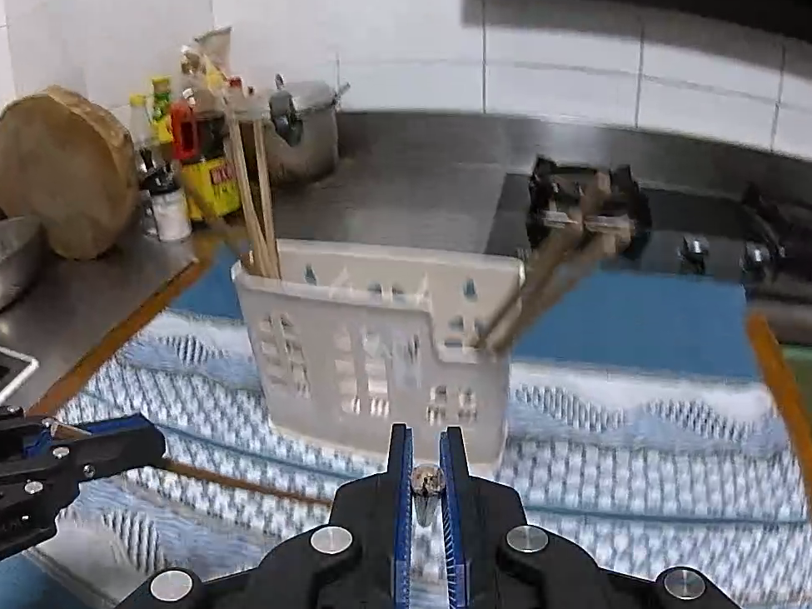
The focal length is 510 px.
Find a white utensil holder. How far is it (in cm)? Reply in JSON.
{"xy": [362, 341], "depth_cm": 32.2}
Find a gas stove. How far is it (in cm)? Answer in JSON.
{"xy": [788, 252], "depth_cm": 70.4}
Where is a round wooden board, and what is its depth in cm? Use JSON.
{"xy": [57, 153], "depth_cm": 64.6}
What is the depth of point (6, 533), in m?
0.11
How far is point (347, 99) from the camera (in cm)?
108.0
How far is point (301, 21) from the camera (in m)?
1.00
